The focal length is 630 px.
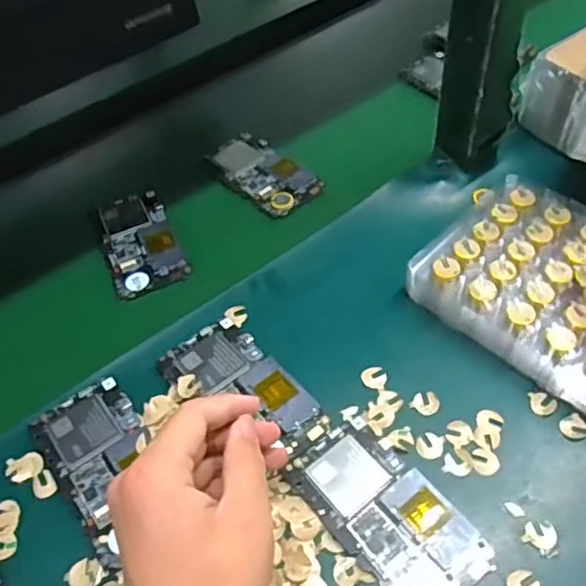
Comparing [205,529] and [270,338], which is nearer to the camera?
[205,529]

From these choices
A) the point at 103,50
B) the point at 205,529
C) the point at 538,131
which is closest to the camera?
the point at 205,529

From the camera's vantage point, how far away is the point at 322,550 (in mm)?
381

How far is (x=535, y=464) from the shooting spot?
0.410 metres

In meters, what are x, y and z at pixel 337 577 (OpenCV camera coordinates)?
(0.027, 0.169, 0.372)

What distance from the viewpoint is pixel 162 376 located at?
46.5 centimetres

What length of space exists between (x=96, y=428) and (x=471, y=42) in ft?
1.324

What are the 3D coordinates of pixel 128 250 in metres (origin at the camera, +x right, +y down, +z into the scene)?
(-0.147, -0.039, 0.562)

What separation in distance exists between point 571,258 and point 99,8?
54.8cm

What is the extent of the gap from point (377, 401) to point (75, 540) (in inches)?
8.57

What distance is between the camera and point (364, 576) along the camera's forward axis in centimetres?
37.1

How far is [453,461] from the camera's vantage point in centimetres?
41.2

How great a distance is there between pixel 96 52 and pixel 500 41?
44.2 centimetres

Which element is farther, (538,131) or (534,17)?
(534,17)

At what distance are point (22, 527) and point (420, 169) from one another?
43.3 cm

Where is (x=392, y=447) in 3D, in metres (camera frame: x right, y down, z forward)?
(0.067, 0.103, 0.417)

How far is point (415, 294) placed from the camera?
49.0 cm

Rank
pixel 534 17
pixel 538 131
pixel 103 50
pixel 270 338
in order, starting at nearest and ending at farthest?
pixel 270 338, pixel 538 131, pixel 103 50, pixel 534 17

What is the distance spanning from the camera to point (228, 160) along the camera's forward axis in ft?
2.082

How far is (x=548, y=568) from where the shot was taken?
0.369 metres

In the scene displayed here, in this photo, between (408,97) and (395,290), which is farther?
(408,97)

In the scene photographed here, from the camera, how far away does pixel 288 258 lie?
1.732ft

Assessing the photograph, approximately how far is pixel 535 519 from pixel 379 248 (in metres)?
0.242
